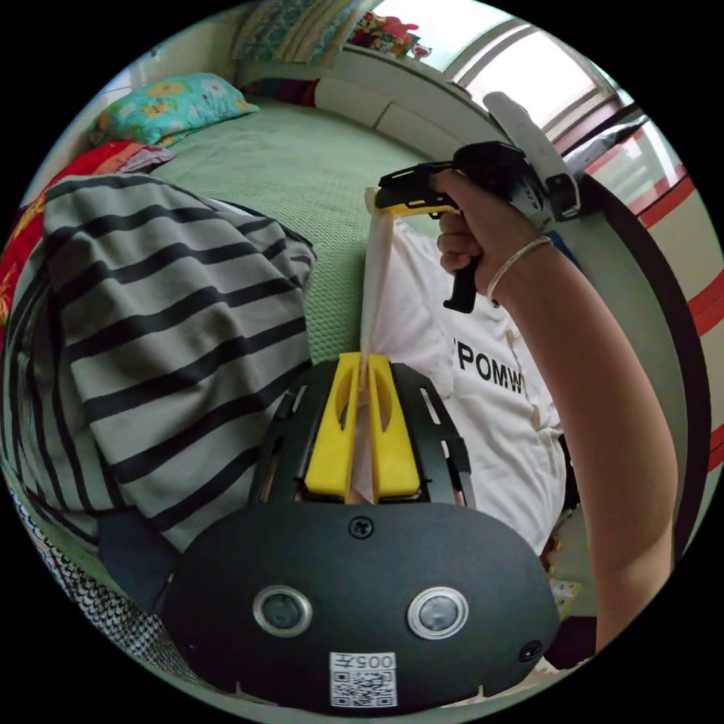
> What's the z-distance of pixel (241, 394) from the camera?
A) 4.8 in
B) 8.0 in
A) 4.8 in
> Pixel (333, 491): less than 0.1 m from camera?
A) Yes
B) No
A) Yes
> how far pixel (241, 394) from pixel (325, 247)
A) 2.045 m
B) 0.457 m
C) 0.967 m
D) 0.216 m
D) 0.216 m
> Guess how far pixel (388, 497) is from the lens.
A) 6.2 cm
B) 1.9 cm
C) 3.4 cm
A) 6.2 cm
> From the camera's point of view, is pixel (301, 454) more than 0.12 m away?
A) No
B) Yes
A) No
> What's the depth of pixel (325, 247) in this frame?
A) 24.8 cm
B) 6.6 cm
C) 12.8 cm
A) 24.8 cm
